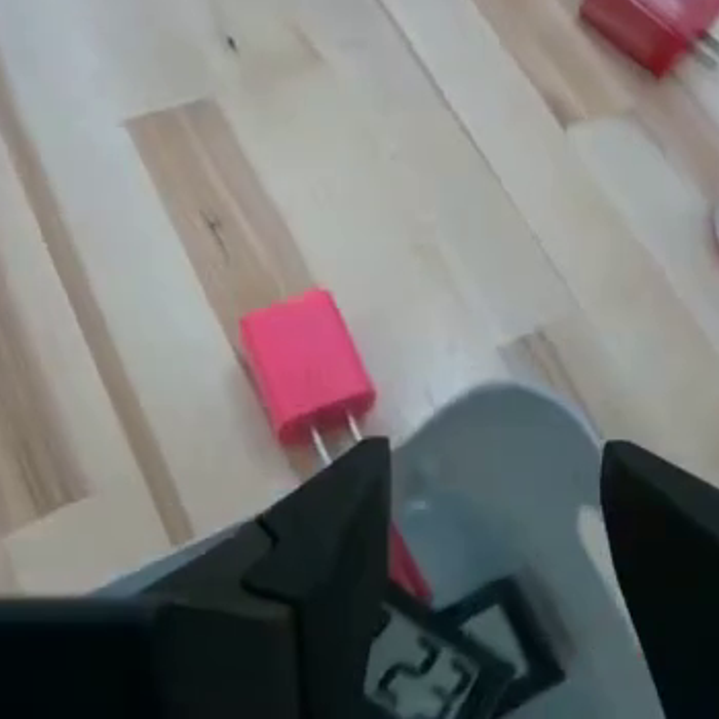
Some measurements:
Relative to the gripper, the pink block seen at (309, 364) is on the left.
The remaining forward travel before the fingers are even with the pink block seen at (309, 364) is 99mm.
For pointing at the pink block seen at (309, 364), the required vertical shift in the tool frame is down.
